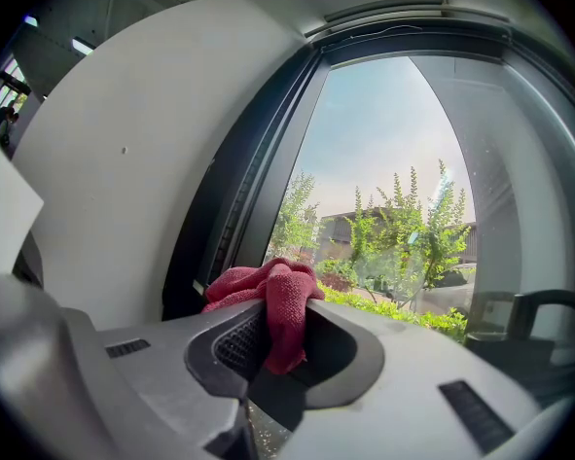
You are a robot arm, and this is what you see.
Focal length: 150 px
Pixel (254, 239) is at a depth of 22 cm.
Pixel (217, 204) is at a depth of 20 cm.
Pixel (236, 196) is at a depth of 18 cm.
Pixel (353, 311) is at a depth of 8 cm.
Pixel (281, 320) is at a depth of 8 cm.
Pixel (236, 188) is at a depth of 18 cm.
